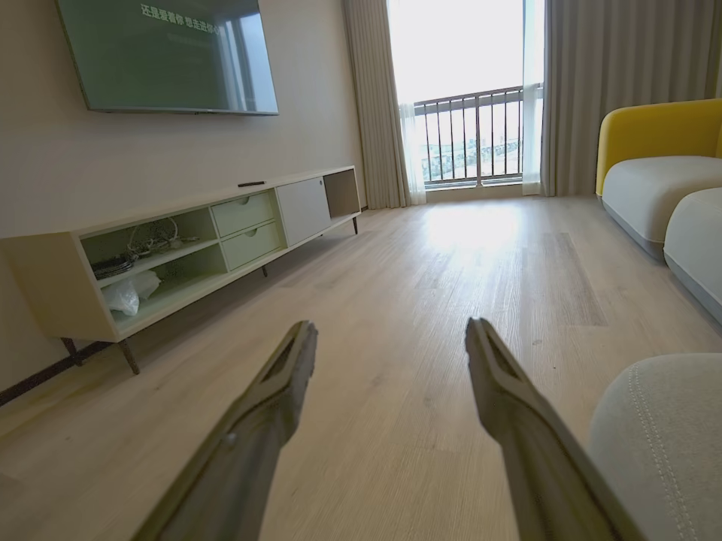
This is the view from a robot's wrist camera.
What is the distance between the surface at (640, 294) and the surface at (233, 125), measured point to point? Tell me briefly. About 2.06 meters, straight-line.
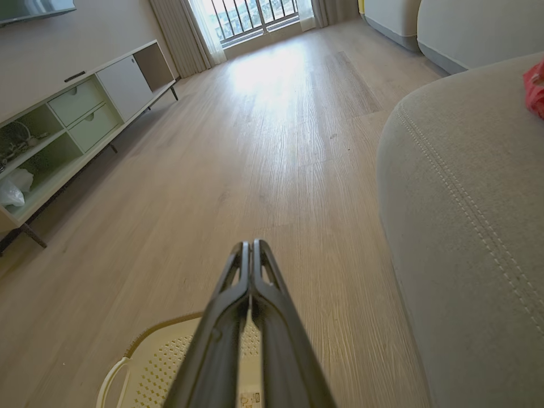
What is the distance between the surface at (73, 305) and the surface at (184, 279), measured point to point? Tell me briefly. About 0.38 meters, straight-line.
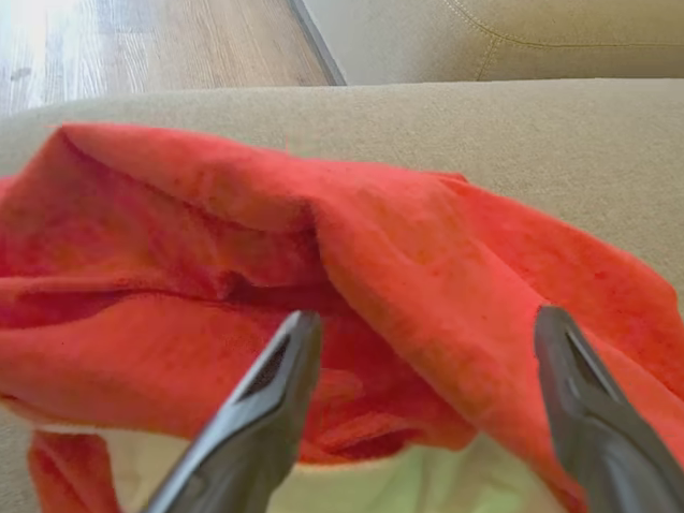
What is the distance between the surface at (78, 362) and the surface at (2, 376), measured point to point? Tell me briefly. About 0.02 meters, straight-line.
